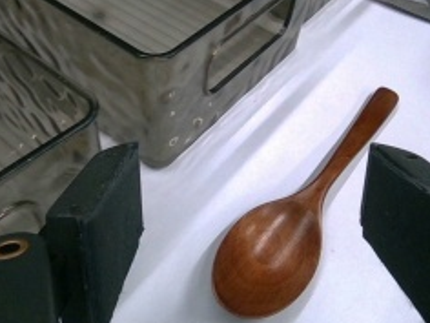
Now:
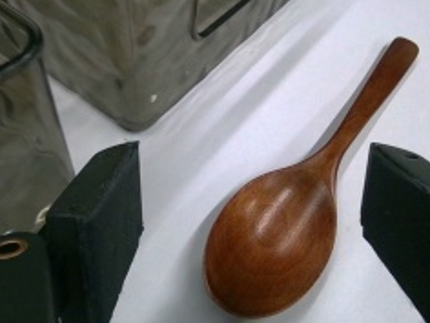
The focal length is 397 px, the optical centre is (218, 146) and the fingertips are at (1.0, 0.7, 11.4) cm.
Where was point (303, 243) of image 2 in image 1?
[293, 262]
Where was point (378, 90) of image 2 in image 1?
[361, 134]
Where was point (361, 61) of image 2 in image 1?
[349, 108]
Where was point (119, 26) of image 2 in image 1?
[148, 89]
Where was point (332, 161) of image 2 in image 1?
[319, 194]
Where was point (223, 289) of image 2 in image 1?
[227, 295]
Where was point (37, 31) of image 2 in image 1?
[95, 102]
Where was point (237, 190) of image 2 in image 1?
[240, 217]
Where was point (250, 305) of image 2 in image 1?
[249, 308]
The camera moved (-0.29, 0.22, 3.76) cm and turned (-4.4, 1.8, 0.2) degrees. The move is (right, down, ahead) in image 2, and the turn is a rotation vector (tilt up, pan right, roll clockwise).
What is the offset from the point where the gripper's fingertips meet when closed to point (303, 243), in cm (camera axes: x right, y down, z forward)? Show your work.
In image 1: (293, 262)
Lens distortion: small
With the camera's turn undone = (293, 262) rotated by (4.4, -1.8, -0.2) degrees = (279, 229)
Parallax in x = 279 - 303 = -24 px
Pixels from centre = 279 - 218 = 61 px
Depth = (focal length * move right - pixels from centre * move ahead) / parallax = (397 * (-0.29) - 61 * 3.76) / (-24) = (-115.13 - 229.36) / (-24) = -344.49 / (-24) = 14.4 cm
Right of the camera = (x - centre x) * depth / focal length = (303 - 218) * 14.4 / 397 = 3.1 cm
Down from the camera = (y - centre y) * depth / focal length = (243 - 146) * 14.4 / 397 = 3.5 cm
Offset = (right, down, depth) - fingertips = (3.1, 3.5, 14.4) - (1.0, 0.7, 11.4) = (2.1, 2.8, 3.0) cm
If I closed now, would that point be between the fingertips? no
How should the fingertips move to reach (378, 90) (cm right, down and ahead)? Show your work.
In image 1: (361, 134)
Lens distortion: small
With the camera's turn undone = (361, 134) rotated by (4.4, -1.8, -0.2) degrees = (348, 103)
Parallax in x = 348 - 378 = -30 px
Pixels from centre = 348 - 218 = 130 px
Depth = (focal length * move right - pixels from centre * move ahead) / parallax = (397 * (-0.29) - 130 * 3.76) / (-30) = (-115.13 - 488.8) / (-30) = -603.93 / (-30) = 20.1 cm
Right of the camera = (x - centre x) * depth / focal length = (378 - 218) * 20.1 / 397 = 8.1 cm
Down from the camera = (y - centre y) * depth / focal length = (90 - 146) * 20.1 / 397 = -2.8 cm
Offset = (right, down, depth) - fingertips = (8.1, -2.8, 20.1) - (1.0, 0.7, 11.4) = (7.1, -3.5, 8.7) cm
If I closed now, would that point be between the fingertips? no
